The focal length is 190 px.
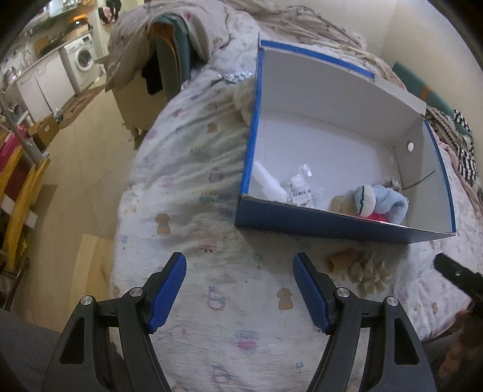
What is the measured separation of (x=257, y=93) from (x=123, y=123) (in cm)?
103.4

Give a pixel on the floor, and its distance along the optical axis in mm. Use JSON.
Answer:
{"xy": [88, 169], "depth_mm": 848}

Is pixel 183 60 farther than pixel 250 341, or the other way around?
pixel 183 60

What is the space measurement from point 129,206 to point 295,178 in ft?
0.780

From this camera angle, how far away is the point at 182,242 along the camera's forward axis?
21.6 centimetres

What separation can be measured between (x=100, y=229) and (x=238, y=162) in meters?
0.794

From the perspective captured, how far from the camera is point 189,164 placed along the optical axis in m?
0.274

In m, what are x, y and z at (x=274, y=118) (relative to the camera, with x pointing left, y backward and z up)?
(-0.062, -0.296, 0.151)

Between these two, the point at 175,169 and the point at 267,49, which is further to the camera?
the point at 175,169

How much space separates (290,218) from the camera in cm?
15.8

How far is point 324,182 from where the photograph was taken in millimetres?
261

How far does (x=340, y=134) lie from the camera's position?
29.5cm

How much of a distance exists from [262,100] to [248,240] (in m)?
0.233

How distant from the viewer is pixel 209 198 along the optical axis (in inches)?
9.62

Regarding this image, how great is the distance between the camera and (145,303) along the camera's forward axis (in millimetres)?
65

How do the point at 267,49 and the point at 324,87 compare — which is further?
the point at 324,87

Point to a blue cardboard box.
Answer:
[329,221]

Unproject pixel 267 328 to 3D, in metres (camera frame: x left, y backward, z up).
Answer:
(-0.031, -0.174, -0.138)

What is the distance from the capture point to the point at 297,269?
4.04 inches
